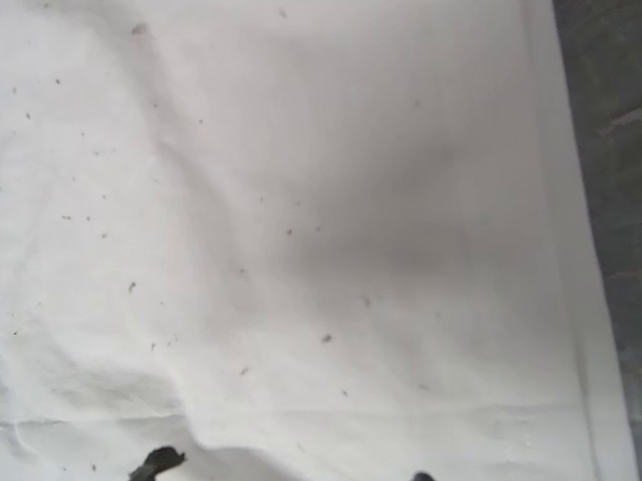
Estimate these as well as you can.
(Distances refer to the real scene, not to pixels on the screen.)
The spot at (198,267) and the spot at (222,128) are 5.0 cm apart.
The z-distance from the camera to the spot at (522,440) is 14.4 cm.
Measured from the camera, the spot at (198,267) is 16.2 cm away.
